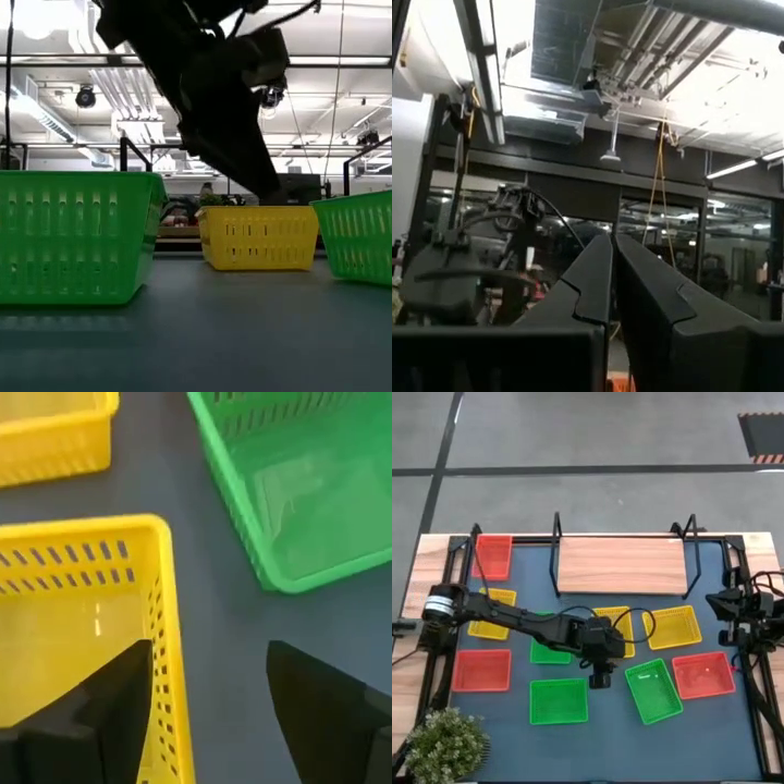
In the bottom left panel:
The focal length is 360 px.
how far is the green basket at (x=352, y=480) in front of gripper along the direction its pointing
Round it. Close to 11 cm.
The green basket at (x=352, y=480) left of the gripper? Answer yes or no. no
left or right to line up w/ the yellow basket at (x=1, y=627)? left
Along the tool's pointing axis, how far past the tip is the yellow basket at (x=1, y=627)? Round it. Still 6 cm.
